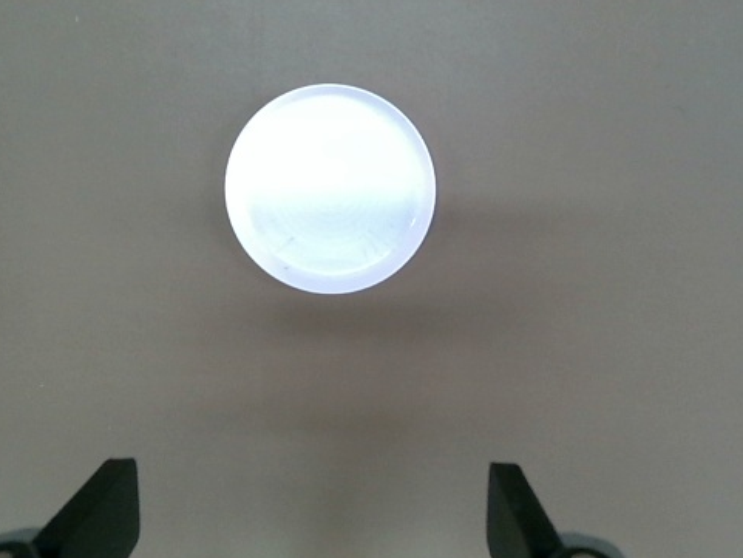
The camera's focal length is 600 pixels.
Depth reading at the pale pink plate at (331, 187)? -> 53.7 centimeters
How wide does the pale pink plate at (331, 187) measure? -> 18.7 centimeters
